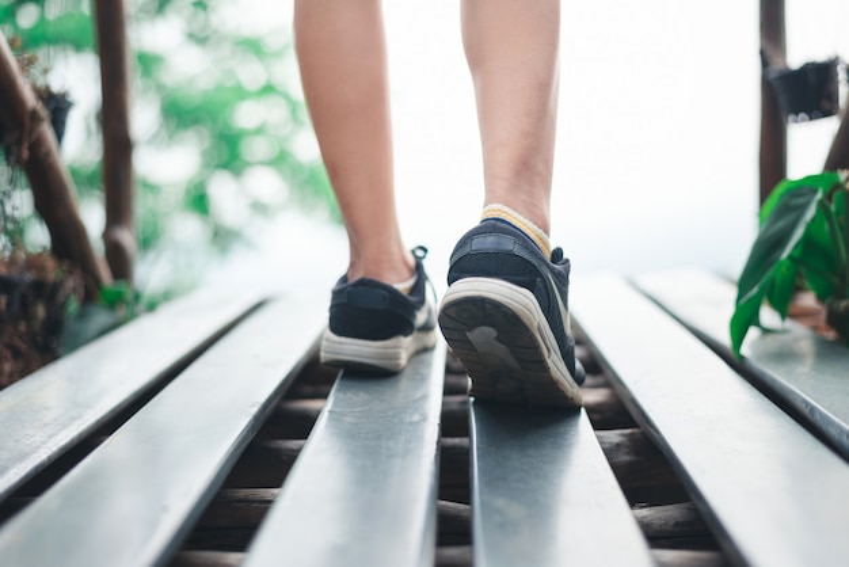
Of the black sneaker at (511, 318) and the green leaf at (772, 255), the camera is closer to the black sneaker.
Looking through the camera, the spot at (526, 121) is about 89 centimetres away.
The distance from the black sneaker at (511, 318) to the green leaf at (772, 255) is 35 centimetres.
The camera sees the spot at (530, 91) at a depth of 89 centimetres.
The actual distance between the spot at (530, 91) and the spot at (526, 121) is close to 2 centimetres.
From the viewpoint of this photo, the spot at (634, 457) is 91 centimetres away.
The camera sees the spot at (844, 297) at a depth of 115 centimetres.
